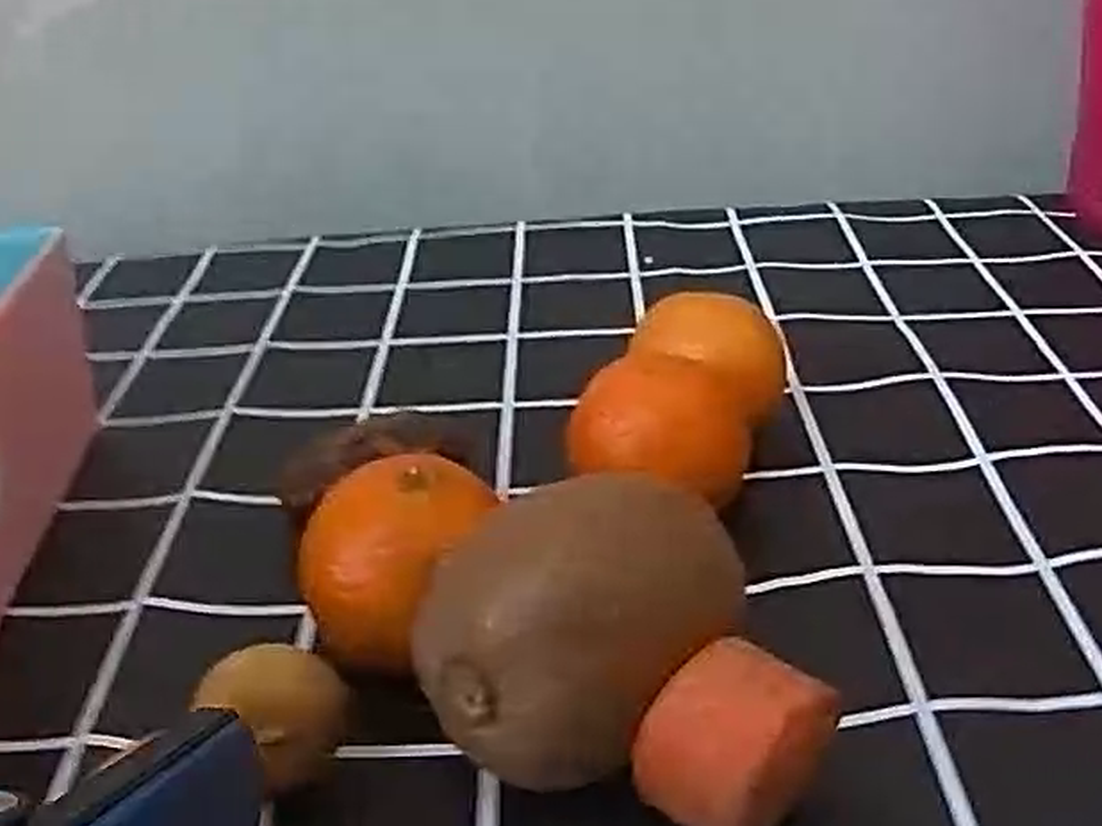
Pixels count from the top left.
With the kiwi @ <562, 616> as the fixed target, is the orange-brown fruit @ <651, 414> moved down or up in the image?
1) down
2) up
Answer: 1
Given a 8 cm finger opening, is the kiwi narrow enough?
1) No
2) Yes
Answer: 2
